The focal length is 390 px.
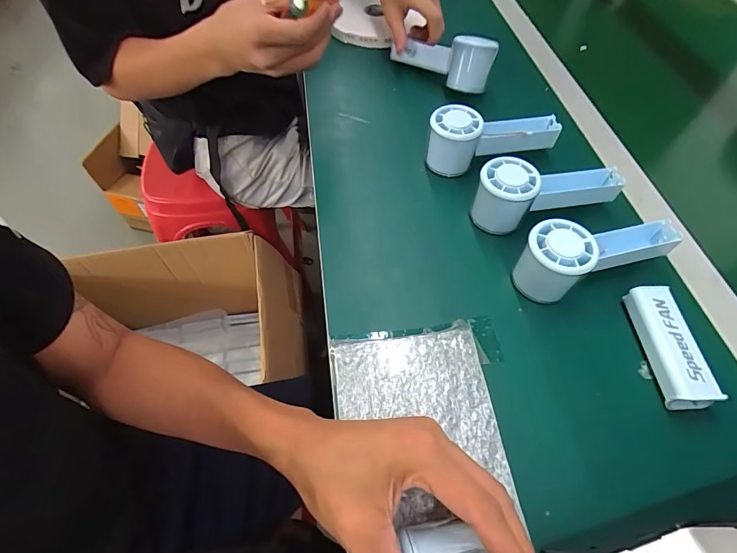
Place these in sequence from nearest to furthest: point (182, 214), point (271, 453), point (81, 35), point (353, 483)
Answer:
point (353, 483)
point (271, 453)
point (81, 35)
point (182, 214)

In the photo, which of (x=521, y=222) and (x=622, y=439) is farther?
(x=521, y=222)

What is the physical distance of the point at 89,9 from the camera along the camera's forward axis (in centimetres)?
43.9

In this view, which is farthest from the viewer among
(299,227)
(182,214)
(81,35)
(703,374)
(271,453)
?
(299,227)

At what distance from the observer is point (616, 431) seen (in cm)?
33.6

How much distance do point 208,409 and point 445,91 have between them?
487mm

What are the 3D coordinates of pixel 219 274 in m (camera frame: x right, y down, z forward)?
(-0.328, -0.003, 0.864)

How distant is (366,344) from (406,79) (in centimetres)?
40.3

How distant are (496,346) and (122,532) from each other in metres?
0.375

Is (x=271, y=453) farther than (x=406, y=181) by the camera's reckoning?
No

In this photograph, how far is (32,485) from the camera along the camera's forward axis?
1.091 ft

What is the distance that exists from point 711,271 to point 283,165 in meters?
0.633

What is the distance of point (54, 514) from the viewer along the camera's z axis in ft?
1.093

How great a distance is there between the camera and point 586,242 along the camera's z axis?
1.109ft

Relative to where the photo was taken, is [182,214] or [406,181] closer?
[406,181]

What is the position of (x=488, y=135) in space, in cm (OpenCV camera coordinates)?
(13.5, -16.0, 44.3)

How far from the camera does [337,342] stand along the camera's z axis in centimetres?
34.2

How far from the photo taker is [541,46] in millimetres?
823

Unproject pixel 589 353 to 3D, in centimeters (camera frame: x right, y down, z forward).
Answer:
(19.9, 7.0, 35.4)

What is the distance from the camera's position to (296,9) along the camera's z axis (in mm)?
371

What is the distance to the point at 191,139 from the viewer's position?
729mm

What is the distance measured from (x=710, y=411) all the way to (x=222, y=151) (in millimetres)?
722

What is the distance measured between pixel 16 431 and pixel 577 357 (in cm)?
49.8
